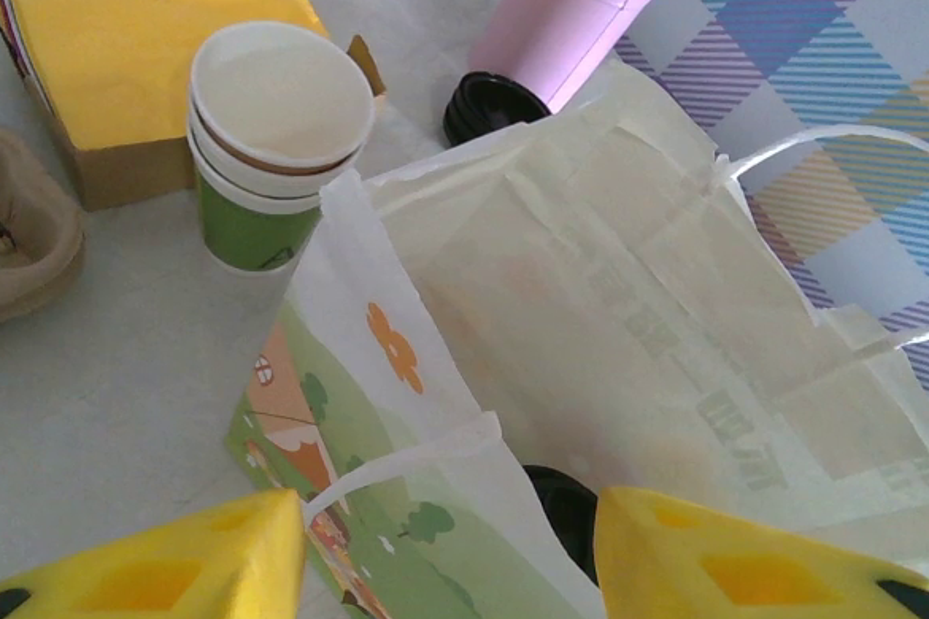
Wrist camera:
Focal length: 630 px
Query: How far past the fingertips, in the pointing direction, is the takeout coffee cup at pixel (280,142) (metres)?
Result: 0.220 m.
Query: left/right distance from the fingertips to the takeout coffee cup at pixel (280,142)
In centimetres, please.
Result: 7.6 cm left.
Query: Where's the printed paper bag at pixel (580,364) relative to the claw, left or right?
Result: Right.
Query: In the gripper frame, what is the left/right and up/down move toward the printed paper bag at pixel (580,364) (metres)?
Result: 0.064 m right, 0.090 m down.
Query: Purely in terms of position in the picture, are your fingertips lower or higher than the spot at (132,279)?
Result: Lower.
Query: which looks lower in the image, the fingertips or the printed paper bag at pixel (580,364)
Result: The fingertips.
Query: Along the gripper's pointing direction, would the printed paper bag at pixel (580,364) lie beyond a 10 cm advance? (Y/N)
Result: Y.
